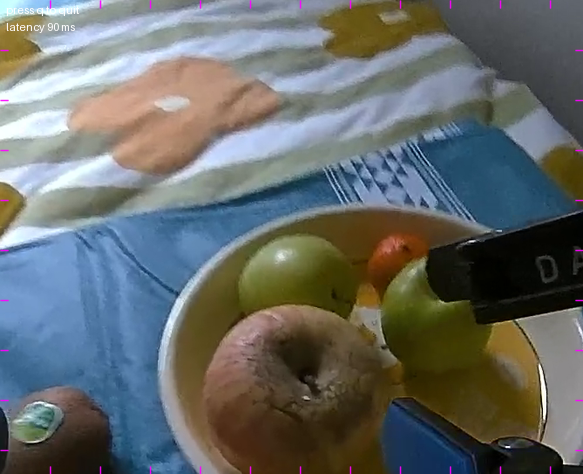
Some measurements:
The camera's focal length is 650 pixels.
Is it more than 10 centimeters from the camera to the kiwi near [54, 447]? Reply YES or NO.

YES

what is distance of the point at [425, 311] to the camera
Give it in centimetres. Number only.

28.2

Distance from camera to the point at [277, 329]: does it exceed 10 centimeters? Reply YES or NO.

YES

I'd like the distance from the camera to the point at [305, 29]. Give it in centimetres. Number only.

108.3

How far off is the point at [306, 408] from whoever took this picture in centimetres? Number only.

22.8

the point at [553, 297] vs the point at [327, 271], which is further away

point at [327, 271]

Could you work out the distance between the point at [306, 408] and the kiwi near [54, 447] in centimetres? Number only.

10.9

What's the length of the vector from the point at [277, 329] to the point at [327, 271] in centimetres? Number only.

6.4

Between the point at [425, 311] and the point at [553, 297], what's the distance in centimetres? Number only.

13.1

